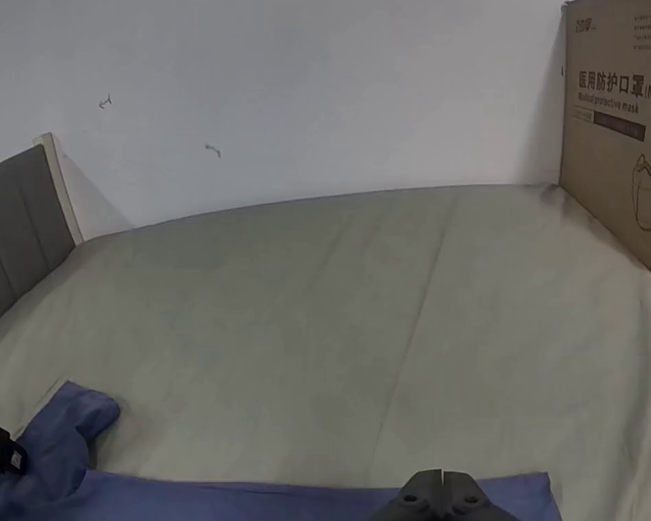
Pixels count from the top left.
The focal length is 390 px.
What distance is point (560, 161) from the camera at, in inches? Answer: 34.8 inches
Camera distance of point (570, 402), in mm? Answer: 292 millimeters
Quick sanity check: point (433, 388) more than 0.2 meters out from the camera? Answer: yes
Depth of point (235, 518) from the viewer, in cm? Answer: 26.3 centimeters
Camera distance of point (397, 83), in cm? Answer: 90.0 centimeters
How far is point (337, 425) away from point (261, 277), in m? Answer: 0.350 meters
